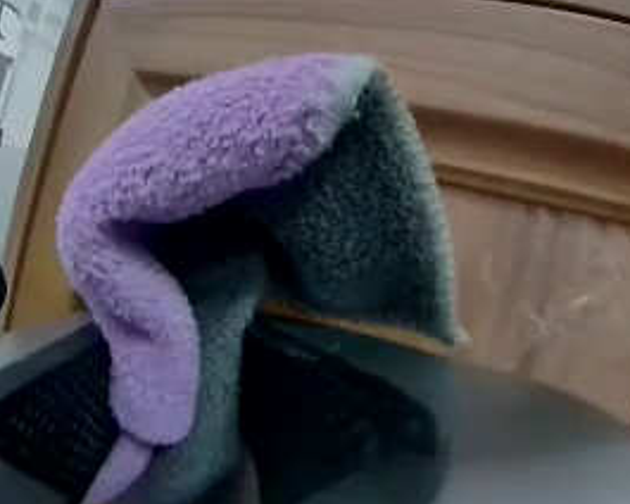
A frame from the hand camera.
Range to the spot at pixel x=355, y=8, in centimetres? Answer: 9.0cm.
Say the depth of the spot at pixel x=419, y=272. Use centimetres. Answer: About 8.6cm.
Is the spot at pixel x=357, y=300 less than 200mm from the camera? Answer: yes
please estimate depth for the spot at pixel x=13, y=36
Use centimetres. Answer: The camera is 145.3cm from the spot at pixel x=13, y=36.
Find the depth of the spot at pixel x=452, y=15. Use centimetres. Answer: 8.7cm from the camera.
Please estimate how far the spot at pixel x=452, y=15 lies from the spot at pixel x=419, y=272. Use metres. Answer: About 0.067m apart.
